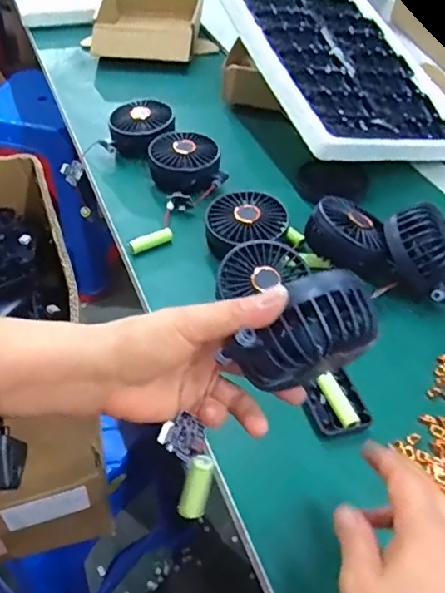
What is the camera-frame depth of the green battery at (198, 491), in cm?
38.7
